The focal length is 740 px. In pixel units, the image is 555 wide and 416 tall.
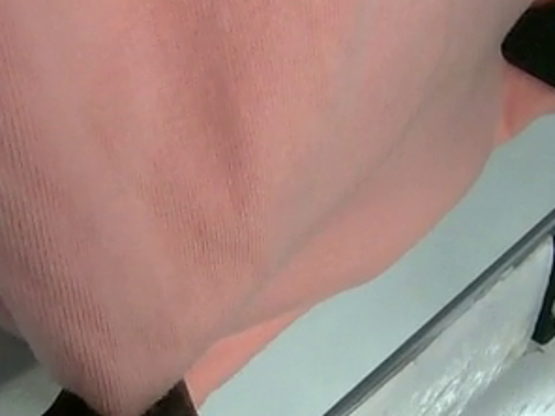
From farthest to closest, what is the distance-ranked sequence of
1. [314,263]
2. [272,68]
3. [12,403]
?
[314,263]
[12,403]
[272,68]

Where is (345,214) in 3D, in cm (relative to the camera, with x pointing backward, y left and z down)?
(-16.6, -1.5, 0.2)

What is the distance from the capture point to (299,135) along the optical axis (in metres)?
0.13

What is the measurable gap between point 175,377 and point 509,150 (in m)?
0.18

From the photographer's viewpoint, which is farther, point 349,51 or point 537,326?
point 537,326

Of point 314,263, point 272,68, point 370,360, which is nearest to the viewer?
point 272,68

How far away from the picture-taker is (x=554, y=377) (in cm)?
47.7

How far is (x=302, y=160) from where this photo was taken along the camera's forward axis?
0.13m

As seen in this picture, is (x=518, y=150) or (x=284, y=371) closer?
(x=284, y=371)

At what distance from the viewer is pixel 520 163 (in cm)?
27.8

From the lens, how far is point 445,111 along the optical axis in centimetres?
19.0

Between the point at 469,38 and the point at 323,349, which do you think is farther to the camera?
the point at 323,349

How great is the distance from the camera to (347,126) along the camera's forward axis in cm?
14.1

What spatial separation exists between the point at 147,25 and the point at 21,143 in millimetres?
27

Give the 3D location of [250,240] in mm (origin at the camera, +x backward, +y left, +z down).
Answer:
(-128, 5, 6)

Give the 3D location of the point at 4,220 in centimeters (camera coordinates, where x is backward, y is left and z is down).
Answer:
(-9.1, 3.5, 0.1)

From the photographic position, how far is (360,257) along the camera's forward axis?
0.18m

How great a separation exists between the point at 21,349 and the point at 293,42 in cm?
7.8

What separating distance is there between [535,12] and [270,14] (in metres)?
0.12

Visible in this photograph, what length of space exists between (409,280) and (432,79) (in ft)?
0.34

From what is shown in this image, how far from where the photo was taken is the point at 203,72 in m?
0.11

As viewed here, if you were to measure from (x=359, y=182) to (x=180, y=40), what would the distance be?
64mm

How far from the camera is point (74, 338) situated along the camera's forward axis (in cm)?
10.2
